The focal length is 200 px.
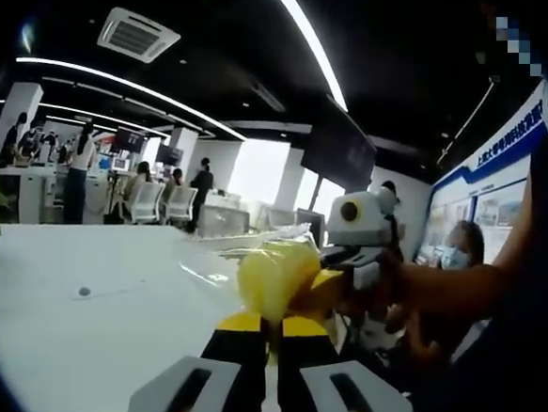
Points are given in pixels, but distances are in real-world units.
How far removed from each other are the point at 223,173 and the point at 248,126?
1520 millimetres

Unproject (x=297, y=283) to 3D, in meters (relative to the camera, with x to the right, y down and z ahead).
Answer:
(0.015, 0.049, 0.120)

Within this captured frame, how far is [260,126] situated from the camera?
4187mm

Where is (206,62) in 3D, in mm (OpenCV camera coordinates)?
(-973, -2105, 2217)

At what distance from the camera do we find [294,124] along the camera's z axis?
3.66m

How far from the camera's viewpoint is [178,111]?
4.23 m

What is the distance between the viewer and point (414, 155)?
2.75 m

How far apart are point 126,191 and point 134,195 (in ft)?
0.75

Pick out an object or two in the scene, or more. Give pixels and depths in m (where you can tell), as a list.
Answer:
- yellow silicone block [276, 277]: 0.114 m
- white tabletop [75, 322]

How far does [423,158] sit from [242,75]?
3.27 meters

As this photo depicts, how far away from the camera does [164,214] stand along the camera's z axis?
8.426ft

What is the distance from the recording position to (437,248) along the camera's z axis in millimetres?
1946

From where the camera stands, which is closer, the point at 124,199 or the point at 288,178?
the point at 124,199

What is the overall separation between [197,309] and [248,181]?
463.6 centimetres

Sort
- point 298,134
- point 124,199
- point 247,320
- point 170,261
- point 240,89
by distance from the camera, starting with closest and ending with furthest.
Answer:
point 247,320 < point 170,261 < point 124,199 < point 240,89 < point 298,134

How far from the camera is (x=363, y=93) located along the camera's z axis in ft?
7.11

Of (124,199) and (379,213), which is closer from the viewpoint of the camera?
(379,213)

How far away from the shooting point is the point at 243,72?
2.45 m
